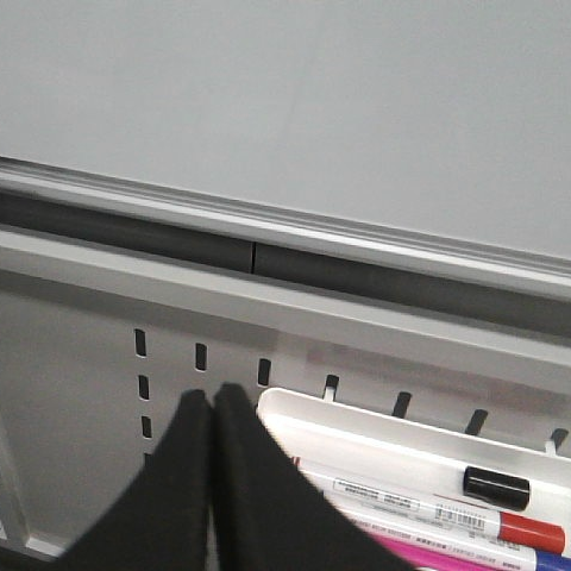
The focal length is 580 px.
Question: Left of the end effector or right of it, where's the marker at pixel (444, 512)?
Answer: right

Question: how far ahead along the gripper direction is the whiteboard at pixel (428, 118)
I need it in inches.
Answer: 5 in

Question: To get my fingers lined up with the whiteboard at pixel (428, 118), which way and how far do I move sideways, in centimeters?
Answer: right: 9 cm

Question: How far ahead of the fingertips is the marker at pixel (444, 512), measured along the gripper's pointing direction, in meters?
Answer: 0.15 m

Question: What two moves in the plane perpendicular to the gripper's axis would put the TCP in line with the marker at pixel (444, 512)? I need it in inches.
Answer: right: 5 in, down: 6 in

